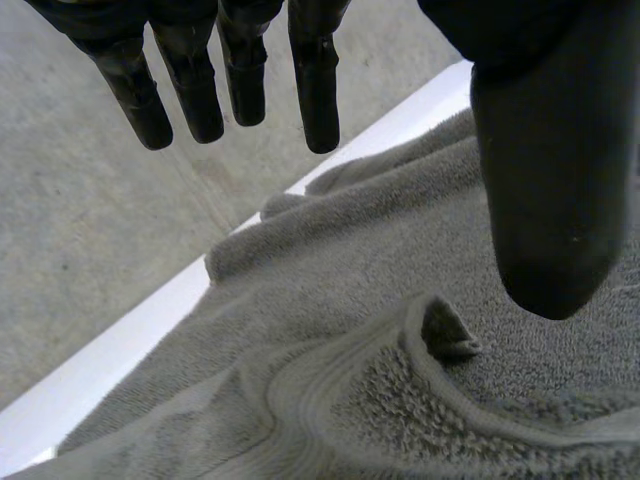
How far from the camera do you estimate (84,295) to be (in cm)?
52.7

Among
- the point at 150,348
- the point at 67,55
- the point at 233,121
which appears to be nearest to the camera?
the point at 150,348

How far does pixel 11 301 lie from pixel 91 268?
9.5cm

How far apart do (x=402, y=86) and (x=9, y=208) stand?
2.312ft

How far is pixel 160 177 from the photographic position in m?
0.570

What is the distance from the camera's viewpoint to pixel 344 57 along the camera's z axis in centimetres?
73.0

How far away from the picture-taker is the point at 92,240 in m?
0.528

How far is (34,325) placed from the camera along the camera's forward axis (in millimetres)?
498

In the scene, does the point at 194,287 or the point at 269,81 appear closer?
the point at 194,287

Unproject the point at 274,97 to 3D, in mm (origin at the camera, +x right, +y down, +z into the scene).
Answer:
(-78, -246, 659)

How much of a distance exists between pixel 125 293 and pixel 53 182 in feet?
0.565

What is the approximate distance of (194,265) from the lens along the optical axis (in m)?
0.583

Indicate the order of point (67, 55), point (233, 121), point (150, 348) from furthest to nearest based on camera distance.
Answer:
point (233, 121), point (67, 55), point (150, 348)

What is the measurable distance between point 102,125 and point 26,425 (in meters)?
0.371

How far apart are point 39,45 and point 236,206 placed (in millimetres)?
321

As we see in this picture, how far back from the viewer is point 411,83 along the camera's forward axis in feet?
2.709

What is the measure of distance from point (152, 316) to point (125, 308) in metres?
0.088

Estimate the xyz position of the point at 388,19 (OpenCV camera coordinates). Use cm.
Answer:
(13.5, -44.8, 78.0)

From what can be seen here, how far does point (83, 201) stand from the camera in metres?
0.519

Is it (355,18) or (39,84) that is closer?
(39,84)

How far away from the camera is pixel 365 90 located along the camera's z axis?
76.1 cm

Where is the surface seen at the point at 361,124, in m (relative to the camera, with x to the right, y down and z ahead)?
(0.079, -0.231, 0.762)

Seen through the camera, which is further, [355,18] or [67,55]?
[355,18]
